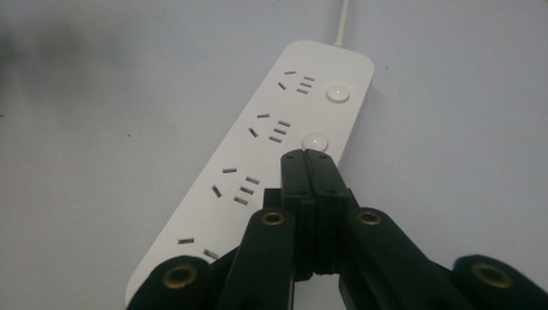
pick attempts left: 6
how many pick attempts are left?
there are 6 pick attempts left.
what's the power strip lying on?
a plain pale grey surface
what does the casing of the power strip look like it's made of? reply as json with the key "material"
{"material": "plastic"}
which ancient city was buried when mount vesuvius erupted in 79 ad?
pompeii
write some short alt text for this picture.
a black robot gripper reaches over a white power strip on a pale surface.
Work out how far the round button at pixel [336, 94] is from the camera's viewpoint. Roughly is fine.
18 centimetres
